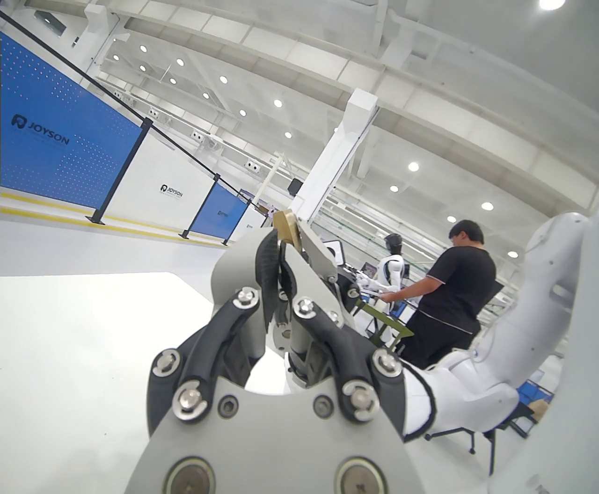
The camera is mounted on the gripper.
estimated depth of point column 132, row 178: 7 ft
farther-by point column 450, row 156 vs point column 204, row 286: 5 ft
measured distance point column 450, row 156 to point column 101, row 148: 17 ft
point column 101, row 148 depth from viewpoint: 6 ft
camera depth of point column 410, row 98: 11 ft
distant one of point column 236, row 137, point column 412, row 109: Point column 236, row 137
